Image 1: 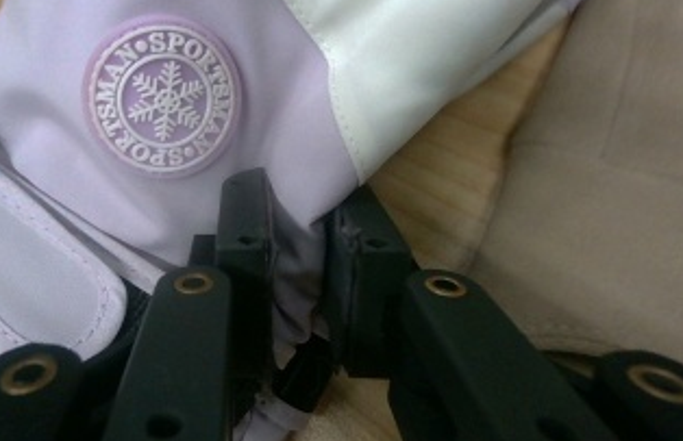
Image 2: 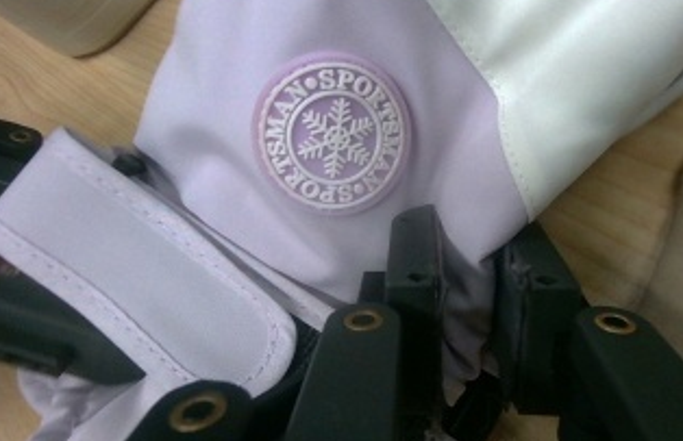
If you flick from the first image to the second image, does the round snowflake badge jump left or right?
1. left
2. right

2. right

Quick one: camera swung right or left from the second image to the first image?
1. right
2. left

1. right

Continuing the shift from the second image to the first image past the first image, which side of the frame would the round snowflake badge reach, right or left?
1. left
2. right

1. left

